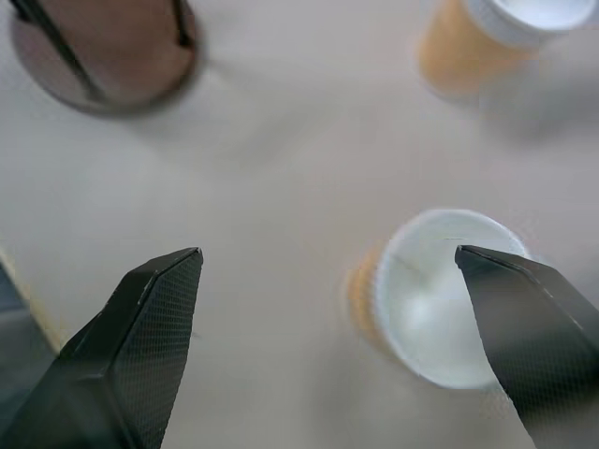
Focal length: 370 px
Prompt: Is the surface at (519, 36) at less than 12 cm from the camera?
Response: No.

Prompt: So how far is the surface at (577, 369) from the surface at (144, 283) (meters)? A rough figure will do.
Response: 0.08 m.

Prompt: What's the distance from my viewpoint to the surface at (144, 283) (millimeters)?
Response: 72 mm.

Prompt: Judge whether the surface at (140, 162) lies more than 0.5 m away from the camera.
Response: No.

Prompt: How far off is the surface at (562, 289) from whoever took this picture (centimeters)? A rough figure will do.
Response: 7 cm.

